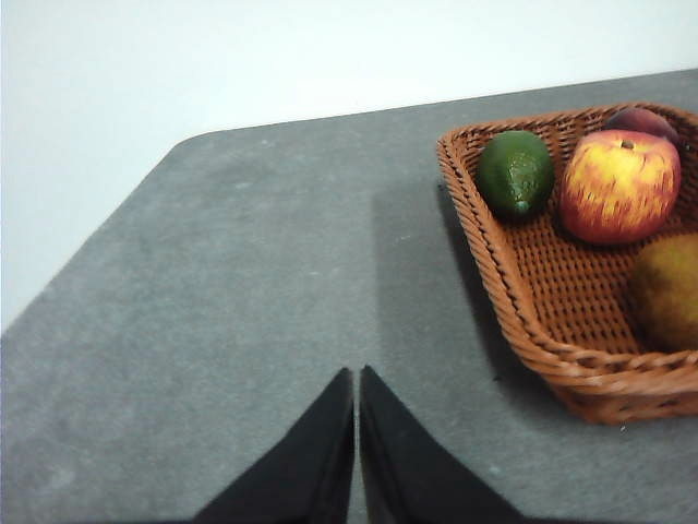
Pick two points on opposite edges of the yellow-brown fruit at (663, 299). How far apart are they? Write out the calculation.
True size ≈ 5.7 cm
Opposite edges: (663, 236), (663, 345)
Apparent size = 345 − 236 = 109 px
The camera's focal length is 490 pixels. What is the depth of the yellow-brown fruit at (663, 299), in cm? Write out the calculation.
Depth = focal length × true size ÷ apparent size = 490 × 5.7 ÷ 109 = 25.6 cm
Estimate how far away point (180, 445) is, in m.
0.257
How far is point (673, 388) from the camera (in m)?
0.184
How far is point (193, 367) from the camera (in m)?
0.305
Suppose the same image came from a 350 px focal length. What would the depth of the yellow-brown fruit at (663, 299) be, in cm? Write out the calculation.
Depth = focal length × true size ÷ apparent size = 350 × 5.7 ÷ 109 = 18.3 cm
